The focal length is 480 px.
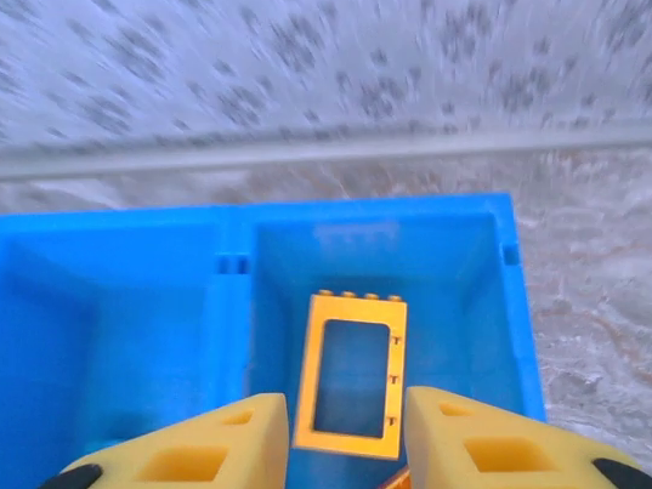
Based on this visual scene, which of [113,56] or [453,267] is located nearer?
[453,267]

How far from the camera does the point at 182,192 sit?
0.41m

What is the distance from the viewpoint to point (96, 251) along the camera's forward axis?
0.30m

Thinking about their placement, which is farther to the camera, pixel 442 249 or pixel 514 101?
pixel 514 101

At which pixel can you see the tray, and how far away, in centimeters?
[96,222], 27.6 centimeters

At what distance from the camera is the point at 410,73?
353 millimetres

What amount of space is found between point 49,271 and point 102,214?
6.9 centimetres

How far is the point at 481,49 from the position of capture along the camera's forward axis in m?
0.33

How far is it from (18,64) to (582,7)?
1.297 feet

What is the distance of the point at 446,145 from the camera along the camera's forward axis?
409mm

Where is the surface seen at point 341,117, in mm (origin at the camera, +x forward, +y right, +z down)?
(403, 14, -109)

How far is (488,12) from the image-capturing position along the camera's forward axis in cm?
30.1

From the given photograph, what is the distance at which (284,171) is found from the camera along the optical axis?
1.349 ft

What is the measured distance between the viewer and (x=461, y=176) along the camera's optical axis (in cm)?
38.8

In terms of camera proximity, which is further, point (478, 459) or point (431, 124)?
point (431, 124)

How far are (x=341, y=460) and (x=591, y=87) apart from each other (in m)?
0.34

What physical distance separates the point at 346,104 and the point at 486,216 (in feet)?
0.60

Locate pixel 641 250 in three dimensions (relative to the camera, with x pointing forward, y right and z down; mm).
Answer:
(347, 238, 5)
